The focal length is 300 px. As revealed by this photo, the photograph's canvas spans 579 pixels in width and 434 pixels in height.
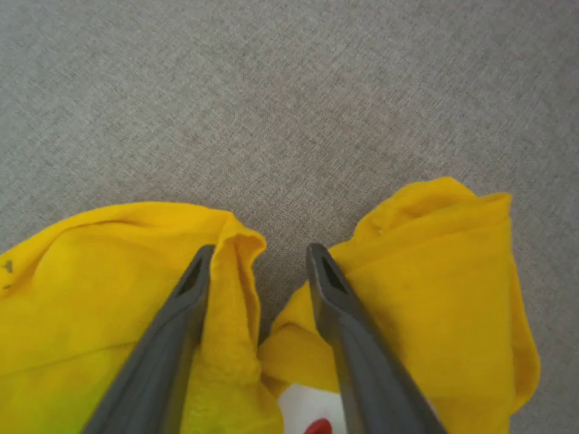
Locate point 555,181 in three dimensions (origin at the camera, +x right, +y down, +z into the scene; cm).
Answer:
(12.2, -1.6, 13.6)

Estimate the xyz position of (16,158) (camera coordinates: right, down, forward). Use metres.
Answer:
(-0.127, -0.027, 0.127)

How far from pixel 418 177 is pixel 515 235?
4.9cm

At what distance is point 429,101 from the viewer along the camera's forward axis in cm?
13.6

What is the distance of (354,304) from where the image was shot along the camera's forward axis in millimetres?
75

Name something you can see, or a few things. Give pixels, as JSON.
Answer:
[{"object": "bright yellow garment", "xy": [432, 289]}]

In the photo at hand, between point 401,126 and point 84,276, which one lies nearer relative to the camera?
point 84,276

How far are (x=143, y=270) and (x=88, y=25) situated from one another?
5.70 inches

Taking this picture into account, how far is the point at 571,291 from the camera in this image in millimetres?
131

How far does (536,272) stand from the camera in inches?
5.09

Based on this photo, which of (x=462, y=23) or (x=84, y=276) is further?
(x=462, y=23)

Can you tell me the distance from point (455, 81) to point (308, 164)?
0.082 meters

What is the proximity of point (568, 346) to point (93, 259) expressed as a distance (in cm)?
19.1

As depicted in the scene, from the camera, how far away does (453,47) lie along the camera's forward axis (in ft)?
0.470

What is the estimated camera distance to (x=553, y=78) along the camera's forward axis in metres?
0.145

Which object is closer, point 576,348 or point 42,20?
point 576,348

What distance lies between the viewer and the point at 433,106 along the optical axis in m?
0.136

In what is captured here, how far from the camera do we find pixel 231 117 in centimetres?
13.0
